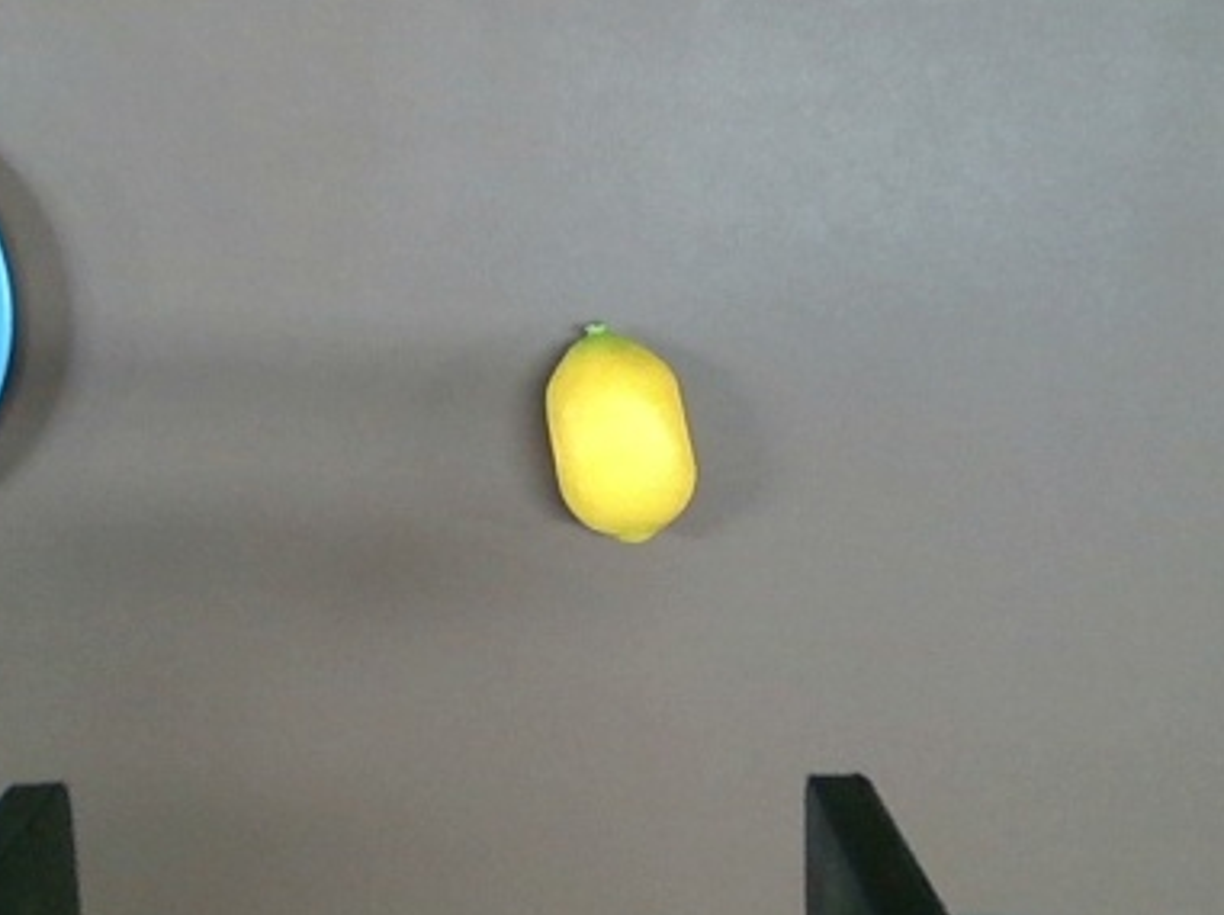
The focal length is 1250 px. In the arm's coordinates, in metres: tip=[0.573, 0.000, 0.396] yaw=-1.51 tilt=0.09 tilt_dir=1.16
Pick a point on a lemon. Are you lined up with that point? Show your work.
Lemon: at (615, 393)
Going straight down, the gripper lands at: (561, 425)
Offset right in the picture ≈ 0.022 m
Offset up in the picture ≈ 0.014 m
Picture right, in the arm's axes = (cos(yaw), sin(yaw)) = (cos(-1.51), sin(-1.51)) = (0.061, -0.998)
Picture up, in the arm's axes = (-sin(yaw), cos(yaw)) = (0.998, 0.061)
Move = offset right * picture right + offset up * picture up = 0.022 * (0.061, -0.998) + 0.014 * (0.998, 0.061) = (0.015, -0.021) m
Goal = tip + move = (0.573, 0.000) + (0.015, -0.021) = (0.588, -0.021) m
Length of the move = sqrt(0.015^2 + (-0.021)^2) = 0.026 m
Lined up (within 0.02 m)? 0.026 >= 0.02, so no
